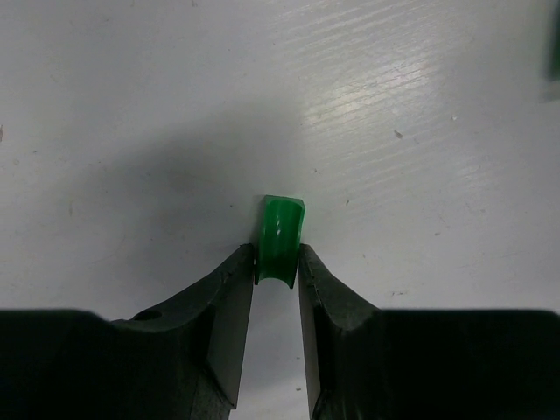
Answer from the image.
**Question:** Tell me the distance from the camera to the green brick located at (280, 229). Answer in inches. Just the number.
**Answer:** 5.4

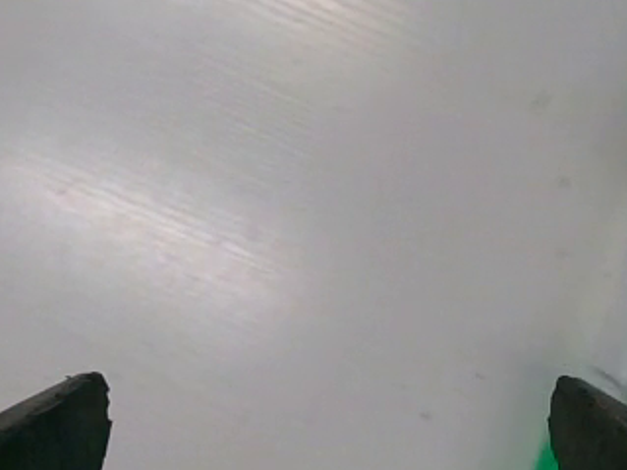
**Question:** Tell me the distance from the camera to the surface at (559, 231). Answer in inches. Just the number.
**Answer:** 13.1

